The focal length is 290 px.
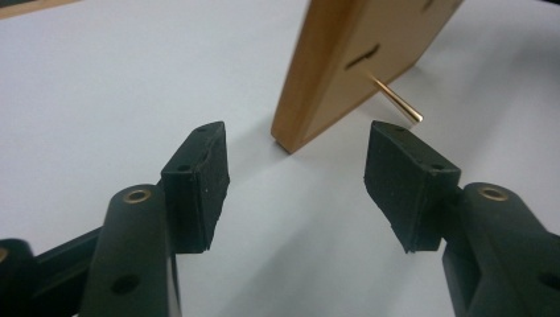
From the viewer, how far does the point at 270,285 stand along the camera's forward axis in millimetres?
126

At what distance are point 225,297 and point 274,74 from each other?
181 mm

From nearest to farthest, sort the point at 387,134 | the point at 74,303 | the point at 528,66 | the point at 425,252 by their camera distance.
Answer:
the point at 74,303
the point at 387,134
the point at 425,252
the point at 528,66

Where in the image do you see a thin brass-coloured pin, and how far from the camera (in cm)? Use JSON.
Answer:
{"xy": [396, 101], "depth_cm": 20.9}

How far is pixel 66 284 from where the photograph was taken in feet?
0.21

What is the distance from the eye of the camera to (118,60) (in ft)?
0.81

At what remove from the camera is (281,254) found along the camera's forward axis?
0.14 m

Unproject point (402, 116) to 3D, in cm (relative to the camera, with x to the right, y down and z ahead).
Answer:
(9.2, -3.2, 21.5)

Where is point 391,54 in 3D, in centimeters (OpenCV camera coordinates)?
(7.5, -7.0, 19.2)

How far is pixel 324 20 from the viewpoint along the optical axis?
0.12 meters

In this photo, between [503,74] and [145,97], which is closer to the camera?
[145,97]

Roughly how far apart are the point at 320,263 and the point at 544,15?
485 mm

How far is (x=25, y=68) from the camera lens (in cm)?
23.1

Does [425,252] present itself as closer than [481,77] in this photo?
Yes

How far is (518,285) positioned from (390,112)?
0.18 meters

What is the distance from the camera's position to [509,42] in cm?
31.9

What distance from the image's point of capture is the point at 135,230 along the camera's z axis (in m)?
0.07

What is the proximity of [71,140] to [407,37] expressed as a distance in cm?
22.7
